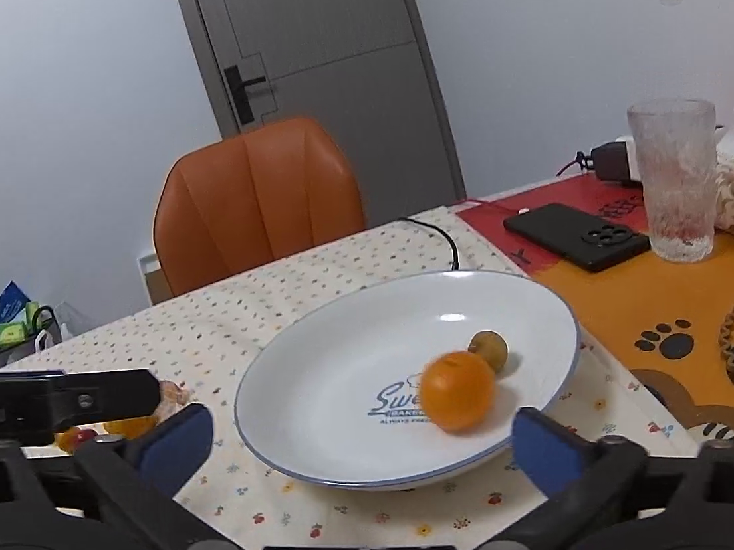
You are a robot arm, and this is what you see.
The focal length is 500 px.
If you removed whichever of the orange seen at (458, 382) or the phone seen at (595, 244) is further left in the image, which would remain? The phone.
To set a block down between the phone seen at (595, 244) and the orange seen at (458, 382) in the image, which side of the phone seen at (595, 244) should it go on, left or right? Left.
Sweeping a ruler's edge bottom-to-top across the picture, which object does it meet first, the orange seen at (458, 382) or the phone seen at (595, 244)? The orange.
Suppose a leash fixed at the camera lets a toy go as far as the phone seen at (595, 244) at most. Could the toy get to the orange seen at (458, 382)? Yes.
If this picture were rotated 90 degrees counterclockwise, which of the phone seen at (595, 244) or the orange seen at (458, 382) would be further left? The phone.
